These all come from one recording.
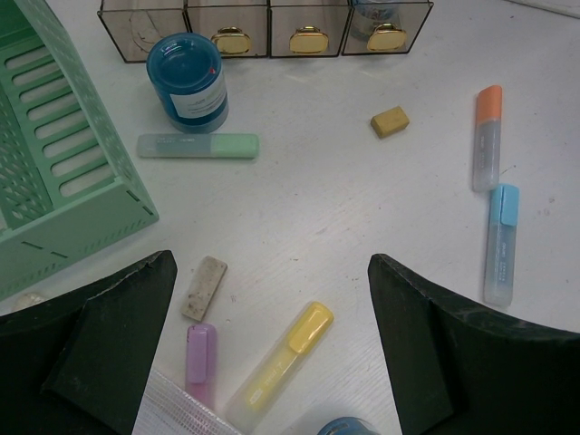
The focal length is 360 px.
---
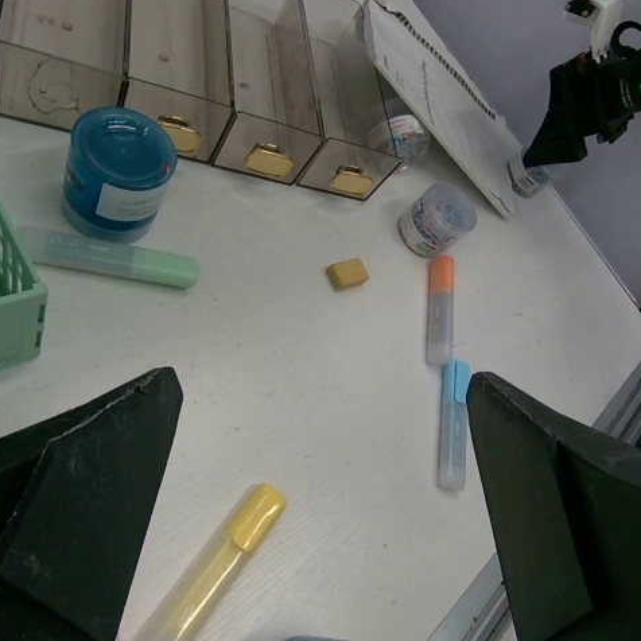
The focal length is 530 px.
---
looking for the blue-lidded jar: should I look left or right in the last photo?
left
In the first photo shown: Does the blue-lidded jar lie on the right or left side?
left
